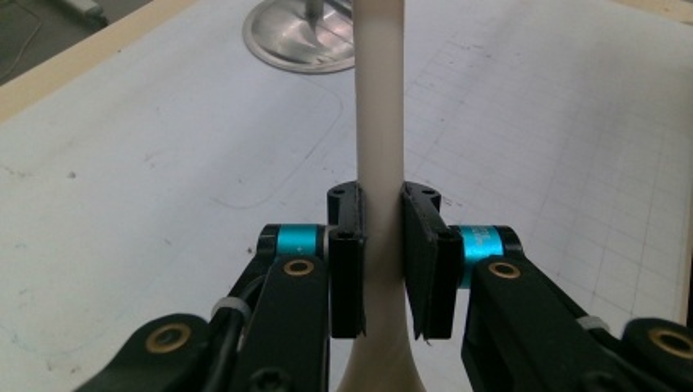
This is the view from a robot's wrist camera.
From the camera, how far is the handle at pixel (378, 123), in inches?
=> about 3.6 inches
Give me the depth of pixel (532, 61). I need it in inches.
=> about 14.3 inches
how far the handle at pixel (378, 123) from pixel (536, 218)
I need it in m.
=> about 0.218 meters
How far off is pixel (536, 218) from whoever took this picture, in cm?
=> about 26.0 centimeters
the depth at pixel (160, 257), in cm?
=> about 23.2 centimeters
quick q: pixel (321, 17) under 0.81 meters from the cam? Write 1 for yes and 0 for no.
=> 1
